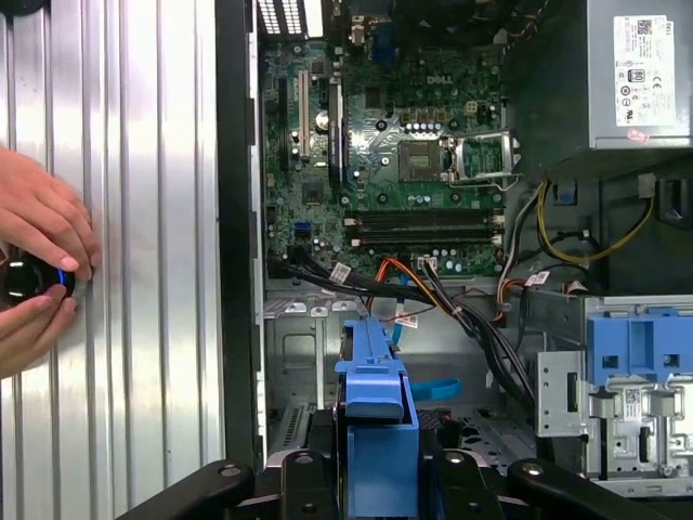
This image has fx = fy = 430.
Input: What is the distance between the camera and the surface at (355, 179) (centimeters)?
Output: Somewhere near 43.9 cm.
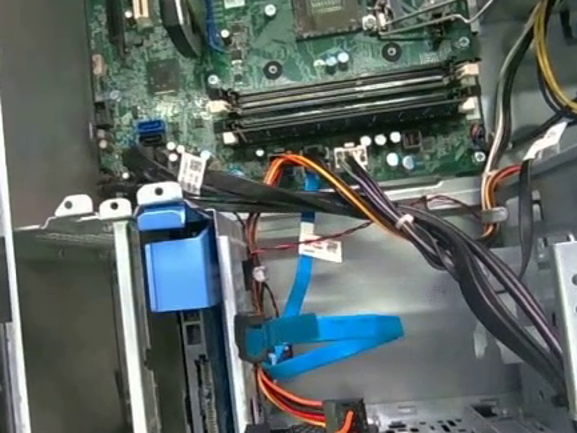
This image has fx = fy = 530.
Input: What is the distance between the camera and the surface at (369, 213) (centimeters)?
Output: Somewhere near 27.8 cm.
